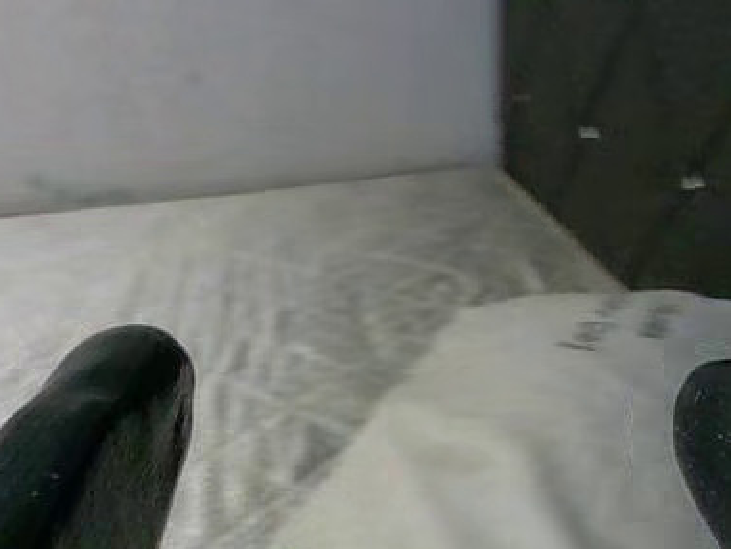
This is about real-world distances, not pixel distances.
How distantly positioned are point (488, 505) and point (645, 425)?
117 millimetres

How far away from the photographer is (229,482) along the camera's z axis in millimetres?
690

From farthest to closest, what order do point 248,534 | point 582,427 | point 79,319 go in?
point 79,319 → point 248,534 → point 582,427

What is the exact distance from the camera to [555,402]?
474mm

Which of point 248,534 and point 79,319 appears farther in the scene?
point 79,319

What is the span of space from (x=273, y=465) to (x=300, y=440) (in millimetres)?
42

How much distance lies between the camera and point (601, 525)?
378mm

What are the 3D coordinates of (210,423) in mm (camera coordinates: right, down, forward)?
(-154, 149, 777)

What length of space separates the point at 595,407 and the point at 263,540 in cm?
30.0

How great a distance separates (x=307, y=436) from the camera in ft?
2.440

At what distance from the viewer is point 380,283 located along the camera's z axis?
104.8 cm

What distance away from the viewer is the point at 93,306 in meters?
1.048

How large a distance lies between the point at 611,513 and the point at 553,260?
0.705 m

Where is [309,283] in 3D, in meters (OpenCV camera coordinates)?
(-0.074, 0.013, 1.065)

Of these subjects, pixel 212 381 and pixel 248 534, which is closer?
pixel 248 534

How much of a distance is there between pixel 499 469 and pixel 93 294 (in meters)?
0.799

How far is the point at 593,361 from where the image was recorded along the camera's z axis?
1.693 ft

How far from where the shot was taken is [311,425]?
76.0cm

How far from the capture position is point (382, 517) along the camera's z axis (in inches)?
16.54

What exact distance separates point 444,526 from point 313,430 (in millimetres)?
369

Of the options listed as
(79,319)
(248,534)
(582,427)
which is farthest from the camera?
(79,319)

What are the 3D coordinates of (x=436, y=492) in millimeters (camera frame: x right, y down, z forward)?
(39, 119, 421)
